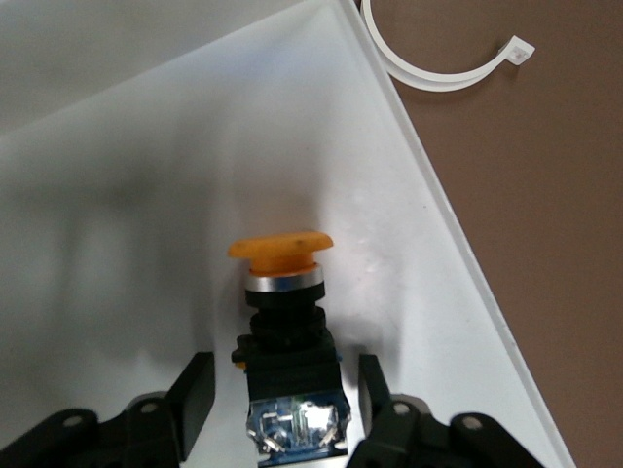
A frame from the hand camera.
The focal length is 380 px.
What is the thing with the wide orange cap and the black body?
It looks like a mushroom-head push button switch.
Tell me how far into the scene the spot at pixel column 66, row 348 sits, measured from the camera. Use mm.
155 mm
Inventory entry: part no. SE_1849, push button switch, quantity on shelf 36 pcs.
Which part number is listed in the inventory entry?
The part number listed is SE_1849.
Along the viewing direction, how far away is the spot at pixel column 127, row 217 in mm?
157 mm
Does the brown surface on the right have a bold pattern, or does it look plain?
The brown surface looks plain, with no bold pattern.
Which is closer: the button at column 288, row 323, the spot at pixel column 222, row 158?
the button at column 288, row 323
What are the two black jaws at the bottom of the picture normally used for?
They are gripper fingers, used for grasping and picking up objects.
